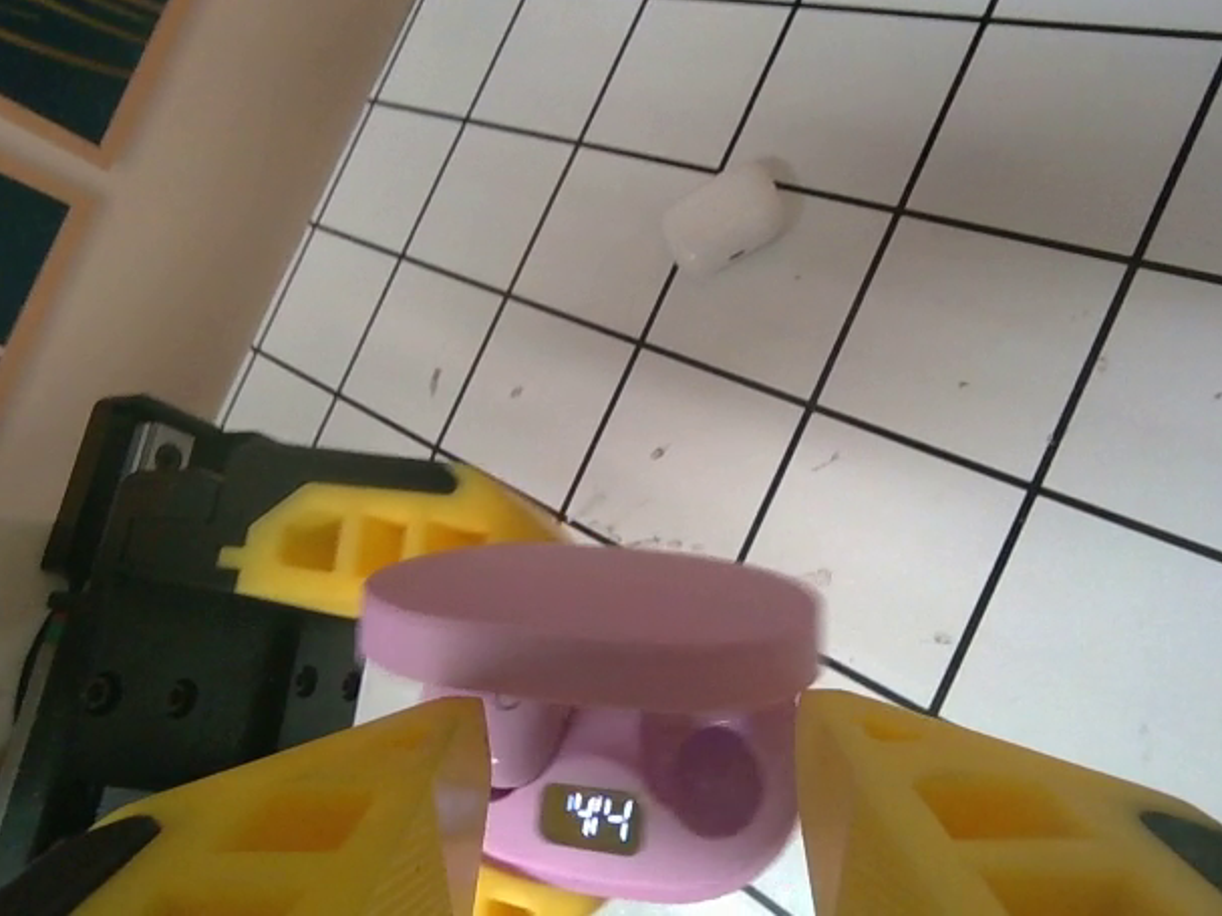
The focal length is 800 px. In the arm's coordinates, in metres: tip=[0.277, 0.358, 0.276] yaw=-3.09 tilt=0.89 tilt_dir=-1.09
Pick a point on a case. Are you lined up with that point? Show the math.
Case: pixel (645, 816)
Where the gripper would land if lowered straight down: (677, 731)
Offset right in the picture ~ -0.006 m
Offset up in the picture ~ -0.010 m
Picture right, in the arm's axes = (cos(yaw), sin(yaw)) = (cos(-3.09), sin(-3.09)) = (-0.999, -0.052)
Picture up, in the arm's axes = (-sin(yaw), cos(yaw)) = (0.052, -0.999)
Move = offset right * picture right + offset up * picture up = -0.006 * (-0.999, -0.052) + (-0.010) * (0.052, -0.999) = (0.005, 0.010) m
Goal = tip + move = (0.277, 0.358) + (0.005, 0.010) = (0.282, 0.368) m
Distance to move = sqrt(0.005**2 + 0.010**2) = 0.011 m
Lined up (within 0.02 m)? 0.011 < 0.02, so yes
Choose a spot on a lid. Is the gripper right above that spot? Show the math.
Lid: pixel (584, 625)
Where the gripper would land if lowered straight down: (677, 731)
Offset right in the picture ~ 0.000 m
Offset up in the picture ~ 0.012 m
Picture right, in the arm's axes = (cos(yaw), sin(yaw)) = (cos(-3.09), sin(-3.09)) = (-0.999, -0.052)
Picture up, in the arm's axes = (-sin(yaw), cos(yaw)) = (0.052, -0.999)
Move = offset right * picture right + offset up * picture up = 0.000 * (-0.999, -0.052) + 0.012 * (0.052, -0.999) = (0.001, -0.012) m
Goal = tip + move = (0.277, 0.358) + (0.001, -0.012) = (0.278, 0.346) m
Distance to move = sqrt(0.001**2 + (-0.012)**2) = 0.012 m
Lined up (within 0.02 m)? 0.012 < 0.02, so yes
